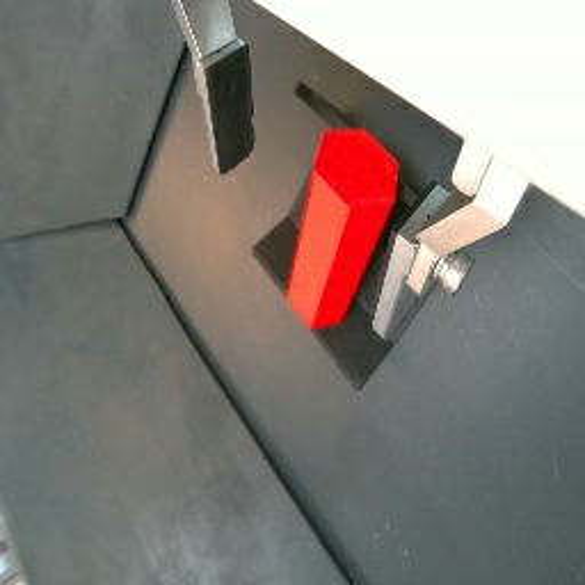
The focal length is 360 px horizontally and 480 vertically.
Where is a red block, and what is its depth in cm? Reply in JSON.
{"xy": [355, 181], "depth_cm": 19.0}
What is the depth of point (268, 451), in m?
0.351
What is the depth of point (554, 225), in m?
0.222
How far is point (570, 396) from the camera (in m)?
0.226
